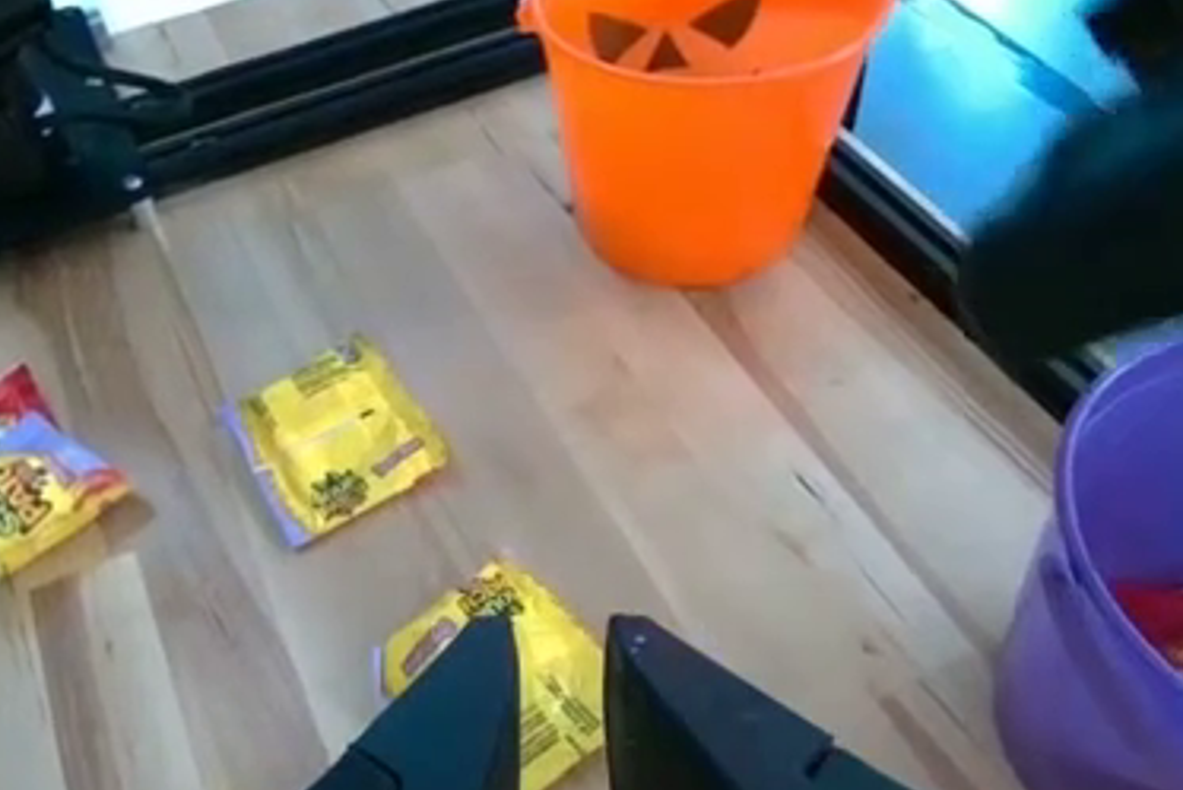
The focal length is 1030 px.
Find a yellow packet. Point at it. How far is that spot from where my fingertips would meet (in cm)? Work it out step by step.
Where the fingertips would meet: at (577, 658), depth ~ 10.9 cm
Yellow packet: at (340, 439), depth ~ 42.9 cm
Ahead = object depth - fingertip depth = 42.9 - 10.9 = 32.0 cm
Right of the fingertips ~ -6.7 cm
Down from the fingertips ~ -3.7 cm
Straight-line distance = sqrt(ahead**2 + right**2 + down**2) = sqrt(32.0**2 + (-6.7)**2 + (-3.7)**2) = 32.9 cm
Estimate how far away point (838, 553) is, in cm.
38.9
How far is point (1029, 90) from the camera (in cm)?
191.4
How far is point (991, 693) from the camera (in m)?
0.352
